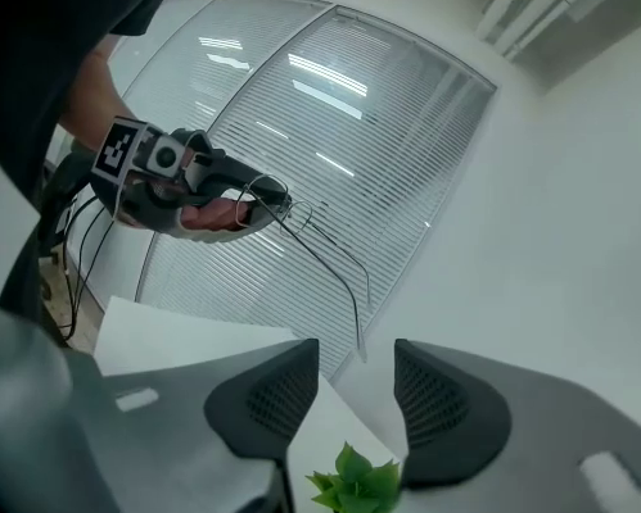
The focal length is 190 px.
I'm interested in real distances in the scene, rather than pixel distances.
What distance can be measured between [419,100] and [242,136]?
822 mm

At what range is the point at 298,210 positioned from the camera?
29.39 inches

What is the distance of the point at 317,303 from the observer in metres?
0.755

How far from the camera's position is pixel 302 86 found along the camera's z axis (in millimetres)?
714

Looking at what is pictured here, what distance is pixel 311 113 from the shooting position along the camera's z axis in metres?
0.718

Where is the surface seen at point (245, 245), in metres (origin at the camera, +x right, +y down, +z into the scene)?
(-0.300, -0.042, 0.774)

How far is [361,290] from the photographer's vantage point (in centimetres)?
73.8

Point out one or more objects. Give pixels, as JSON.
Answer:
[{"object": "plant", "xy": [356, 494]}, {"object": "glasses", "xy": [317, 253]}]

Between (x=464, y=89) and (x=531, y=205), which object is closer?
(x=531, y=205)

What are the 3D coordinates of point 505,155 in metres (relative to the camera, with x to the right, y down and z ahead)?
(0.818, -0.455, 0.564)

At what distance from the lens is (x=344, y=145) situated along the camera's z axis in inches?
27.95

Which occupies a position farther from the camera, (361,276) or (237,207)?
(361,276)

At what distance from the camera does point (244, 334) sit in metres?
0.585

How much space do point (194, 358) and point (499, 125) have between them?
1423 millimetres

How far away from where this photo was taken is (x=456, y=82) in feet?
2.004

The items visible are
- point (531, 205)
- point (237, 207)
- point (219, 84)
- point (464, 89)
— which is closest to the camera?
point (237, 207)

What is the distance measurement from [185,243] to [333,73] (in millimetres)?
1026

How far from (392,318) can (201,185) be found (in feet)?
2.329
